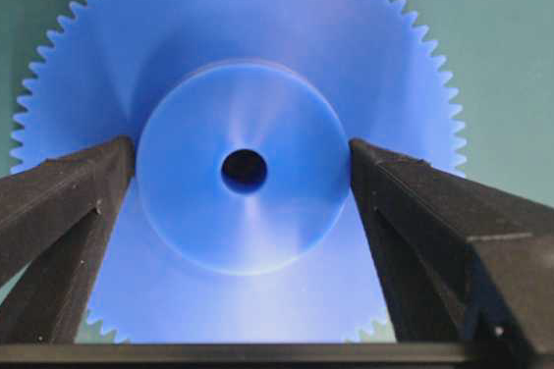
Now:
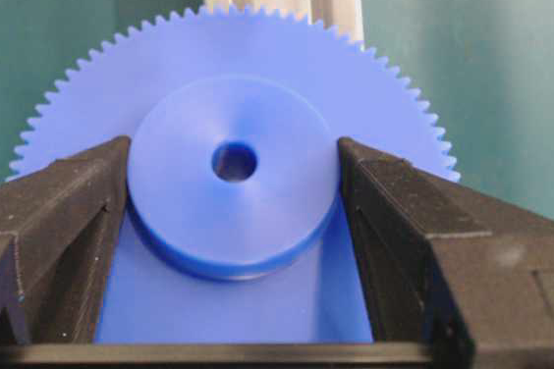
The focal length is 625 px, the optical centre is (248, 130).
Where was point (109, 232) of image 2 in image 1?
moved
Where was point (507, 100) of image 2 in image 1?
out of view
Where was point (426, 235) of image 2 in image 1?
on the gripper
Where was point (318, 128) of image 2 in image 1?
moved
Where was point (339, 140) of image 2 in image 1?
moved
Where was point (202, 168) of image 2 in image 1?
moved
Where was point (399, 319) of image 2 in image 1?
on the gripper
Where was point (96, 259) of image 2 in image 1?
moved
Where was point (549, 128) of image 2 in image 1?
out of view
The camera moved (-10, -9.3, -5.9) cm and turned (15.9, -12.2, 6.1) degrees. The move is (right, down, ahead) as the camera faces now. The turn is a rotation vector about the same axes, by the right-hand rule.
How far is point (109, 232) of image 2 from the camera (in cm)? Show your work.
Same point in image 1: it moved, so can't triangulate
Estimated depth ~ 15.1 cm
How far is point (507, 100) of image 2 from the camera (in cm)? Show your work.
Same point in image 1: out of view, so can't triangulate
Estimated depth ~ 22.0 cm
